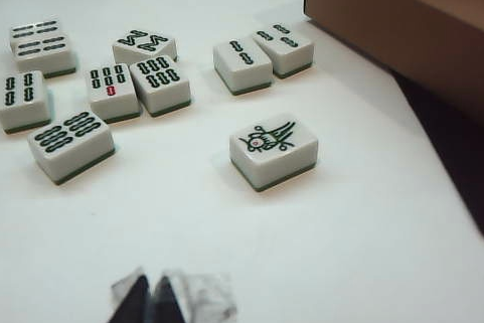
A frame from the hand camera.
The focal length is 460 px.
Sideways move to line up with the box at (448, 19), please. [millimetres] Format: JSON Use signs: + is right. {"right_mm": 160}
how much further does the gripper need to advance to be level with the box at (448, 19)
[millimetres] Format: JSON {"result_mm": 209}
